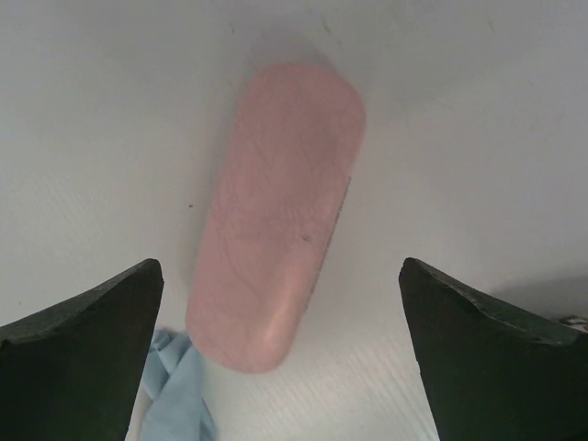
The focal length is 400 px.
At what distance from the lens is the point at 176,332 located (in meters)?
0.24

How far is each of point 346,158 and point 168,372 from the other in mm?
169

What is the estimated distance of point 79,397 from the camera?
8.7 centimetres

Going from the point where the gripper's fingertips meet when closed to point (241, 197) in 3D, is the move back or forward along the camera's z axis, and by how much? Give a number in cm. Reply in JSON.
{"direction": "forward", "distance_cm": 4.0}

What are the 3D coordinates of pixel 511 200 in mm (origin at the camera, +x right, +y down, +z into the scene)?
(113, -10, 207)

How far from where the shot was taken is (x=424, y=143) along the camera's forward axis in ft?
0.67

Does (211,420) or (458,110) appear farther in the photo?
(211,420)

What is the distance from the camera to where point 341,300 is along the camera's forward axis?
229mm

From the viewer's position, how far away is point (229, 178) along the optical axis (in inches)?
7.59

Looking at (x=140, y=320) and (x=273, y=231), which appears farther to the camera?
(x=273, y=231)

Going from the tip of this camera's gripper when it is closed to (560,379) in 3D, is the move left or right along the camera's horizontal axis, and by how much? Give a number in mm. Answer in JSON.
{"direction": "right", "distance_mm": 49}

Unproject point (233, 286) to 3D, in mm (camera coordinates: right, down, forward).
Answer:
(-30, 33, 197)

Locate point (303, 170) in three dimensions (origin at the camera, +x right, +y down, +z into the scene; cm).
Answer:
(0.4, -2.4, 19.0)

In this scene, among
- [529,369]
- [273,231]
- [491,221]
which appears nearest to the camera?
[529,369]

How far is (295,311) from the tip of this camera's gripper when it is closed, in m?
0.06

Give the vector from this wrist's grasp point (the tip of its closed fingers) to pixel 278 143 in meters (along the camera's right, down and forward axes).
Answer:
(-0.002, -0.055, 0.043)

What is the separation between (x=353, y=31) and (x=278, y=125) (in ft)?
0.20

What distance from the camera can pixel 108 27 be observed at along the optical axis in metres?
0.21

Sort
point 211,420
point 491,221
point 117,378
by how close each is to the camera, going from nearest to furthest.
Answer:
point 117,378 → point 491,221 → point 211,420

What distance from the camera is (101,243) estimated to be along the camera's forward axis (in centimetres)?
23.5

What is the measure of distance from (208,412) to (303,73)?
212 mm

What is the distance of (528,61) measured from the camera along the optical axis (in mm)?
192

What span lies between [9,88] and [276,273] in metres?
0.18

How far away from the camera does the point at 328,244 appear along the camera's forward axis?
0.21 metres

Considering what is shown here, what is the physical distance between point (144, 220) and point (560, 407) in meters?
0.21

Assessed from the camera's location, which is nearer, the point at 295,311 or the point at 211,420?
the point at 295,311

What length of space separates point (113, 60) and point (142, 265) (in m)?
0.14
